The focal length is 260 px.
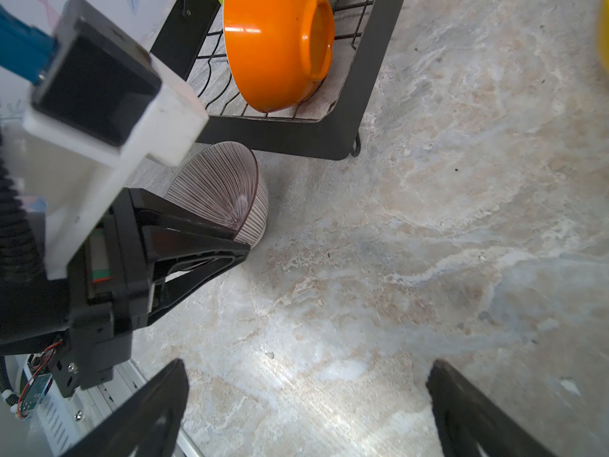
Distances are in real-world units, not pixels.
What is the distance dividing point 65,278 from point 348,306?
17.3 cm

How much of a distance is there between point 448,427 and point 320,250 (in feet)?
0.508

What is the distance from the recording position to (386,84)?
25.0 cm

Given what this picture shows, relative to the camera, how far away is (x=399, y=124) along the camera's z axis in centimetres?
23.1

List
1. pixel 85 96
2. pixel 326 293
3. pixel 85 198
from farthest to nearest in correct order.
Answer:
pixel 326 293 → pixel 85 198 → pixel 85 96

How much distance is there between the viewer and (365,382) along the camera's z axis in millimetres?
184

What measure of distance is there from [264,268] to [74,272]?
5.83 inches

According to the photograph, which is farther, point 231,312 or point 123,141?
point 231,312

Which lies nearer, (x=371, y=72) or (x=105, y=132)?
(x=105, y=132)

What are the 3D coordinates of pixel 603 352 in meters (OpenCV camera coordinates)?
(0.166, 0.064, 0.138)

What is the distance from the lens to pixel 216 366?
242 millimetres

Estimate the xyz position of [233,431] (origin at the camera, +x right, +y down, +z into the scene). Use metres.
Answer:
(-0.060, 0.159, 0.216)

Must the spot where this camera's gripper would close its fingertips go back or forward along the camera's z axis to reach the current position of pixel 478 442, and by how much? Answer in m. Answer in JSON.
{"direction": "back", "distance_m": 0.021}

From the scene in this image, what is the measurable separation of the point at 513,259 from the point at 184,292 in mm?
225

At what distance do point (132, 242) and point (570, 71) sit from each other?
1.013ft

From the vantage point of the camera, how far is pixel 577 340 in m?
0.143

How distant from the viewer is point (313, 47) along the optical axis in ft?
0.692

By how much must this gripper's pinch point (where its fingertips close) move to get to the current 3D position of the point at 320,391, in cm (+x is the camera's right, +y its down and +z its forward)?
(0.9, 6.6, 10.1)

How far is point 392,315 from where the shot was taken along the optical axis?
18.9 cm

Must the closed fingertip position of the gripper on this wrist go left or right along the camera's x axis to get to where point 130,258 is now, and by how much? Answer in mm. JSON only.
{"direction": "left", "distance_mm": 86}

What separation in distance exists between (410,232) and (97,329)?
0.655 feet

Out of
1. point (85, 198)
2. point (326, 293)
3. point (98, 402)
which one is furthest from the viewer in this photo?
point (98, 402)

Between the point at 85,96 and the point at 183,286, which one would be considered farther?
the point at 183,286

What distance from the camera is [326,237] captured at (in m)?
0.231

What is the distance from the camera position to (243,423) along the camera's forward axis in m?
0.215

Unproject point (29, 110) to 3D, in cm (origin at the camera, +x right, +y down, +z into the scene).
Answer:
(-8.8, -3.5, 8.4)

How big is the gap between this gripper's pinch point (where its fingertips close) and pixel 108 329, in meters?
0.097
